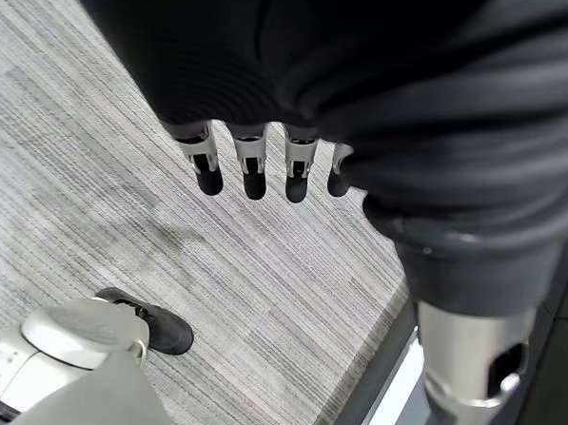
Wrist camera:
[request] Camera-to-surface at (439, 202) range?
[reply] Maybe 4.9 cm.
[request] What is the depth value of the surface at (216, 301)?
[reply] Maybe 55.8 cm.
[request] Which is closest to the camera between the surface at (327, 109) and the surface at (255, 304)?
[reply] The surface at (327, 109) is in front.
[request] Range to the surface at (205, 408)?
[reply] It's roughly 52.1 cm from the lens.
